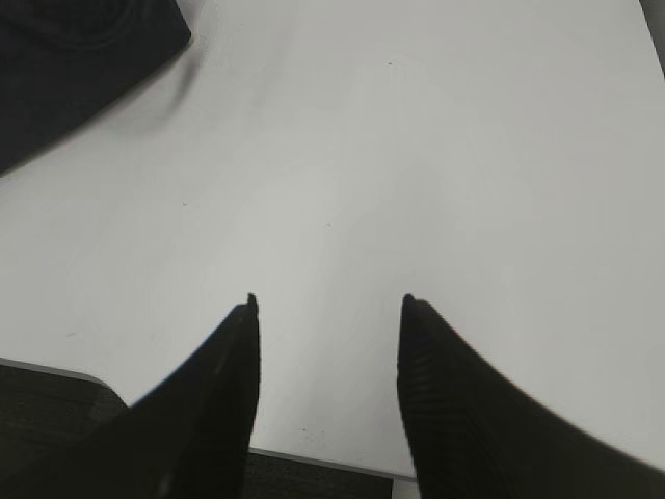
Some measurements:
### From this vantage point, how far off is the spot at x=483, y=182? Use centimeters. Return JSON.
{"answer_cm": 44.0}

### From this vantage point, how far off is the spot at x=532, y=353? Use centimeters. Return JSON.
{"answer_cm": 35.7}

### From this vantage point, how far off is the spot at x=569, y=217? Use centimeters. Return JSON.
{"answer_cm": 42.5}

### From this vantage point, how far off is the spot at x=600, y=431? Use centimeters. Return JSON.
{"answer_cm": 33.0}

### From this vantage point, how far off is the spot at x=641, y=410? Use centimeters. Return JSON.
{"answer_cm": 34.0}

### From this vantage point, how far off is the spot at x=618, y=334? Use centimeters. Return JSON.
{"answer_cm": 37.0}

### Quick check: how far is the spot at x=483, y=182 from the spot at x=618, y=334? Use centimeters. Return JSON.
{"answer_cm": 15.6}

